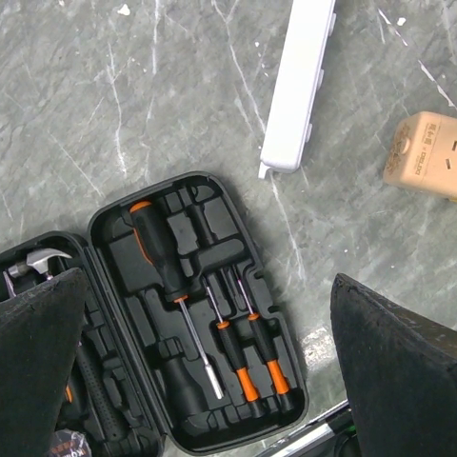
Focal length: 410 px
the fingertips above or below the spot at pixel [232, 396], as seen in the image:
above
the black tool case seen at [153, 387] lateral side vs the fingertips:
left
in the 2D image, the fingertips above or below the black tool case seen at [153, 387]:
above
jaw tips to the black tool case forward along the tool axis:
5.2cm
